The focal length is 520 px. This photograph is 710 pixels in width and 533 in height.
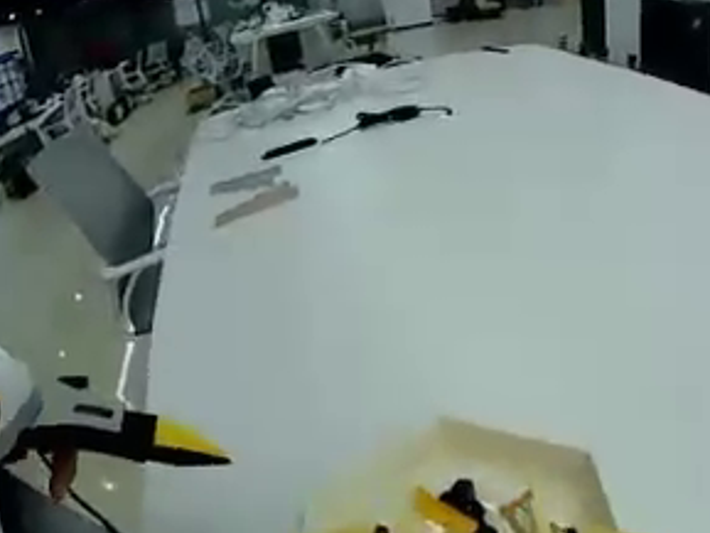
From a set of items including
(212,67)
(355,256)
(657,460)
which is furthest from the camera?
(212,67)

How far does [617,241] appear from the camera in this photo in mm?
546

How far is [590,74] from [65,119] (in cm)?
560.1

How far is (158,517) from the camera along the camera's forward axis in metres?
0.378

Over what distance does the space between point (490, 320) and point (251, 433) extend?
0.816 ft

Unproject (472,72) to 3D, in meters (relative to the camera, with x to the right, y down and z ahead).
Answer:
(0.316, -0.565, 1.394)

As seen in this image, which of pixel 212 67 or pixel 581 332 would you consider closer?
pixel 581 332

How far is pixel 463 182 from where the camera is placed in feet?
2.484

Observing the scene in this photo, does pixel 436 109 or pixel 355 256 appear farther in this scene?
pixel 436 109

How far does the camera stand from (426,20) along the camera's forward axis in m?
6.032

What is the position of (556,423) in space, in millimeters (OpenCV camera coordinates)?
(152, 122, 364)

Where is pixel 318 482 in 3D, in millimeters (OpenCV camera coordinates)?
(-34, 164, 376)

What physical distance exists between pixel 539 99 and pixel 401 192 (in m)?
0.525

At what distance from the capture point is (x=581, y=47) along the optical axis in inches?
125.20

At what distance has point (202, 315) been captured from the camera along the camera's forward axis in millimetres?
613

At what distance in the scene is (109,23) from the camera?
5.816 meters

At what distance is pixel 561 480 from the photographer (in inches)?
12.09

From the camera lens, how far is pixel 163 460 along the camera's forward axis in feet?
1.013

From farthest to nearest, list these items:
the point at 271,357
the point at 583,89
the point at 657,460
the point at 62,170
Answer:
the point at 62,170 → the point at 583,89 → the point at 271,357 → the point at 657,460

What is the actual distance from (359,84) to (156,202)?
2.539 feet

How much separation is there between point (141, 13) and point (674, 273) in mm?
7128

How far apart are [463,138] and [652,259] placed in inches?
19.50
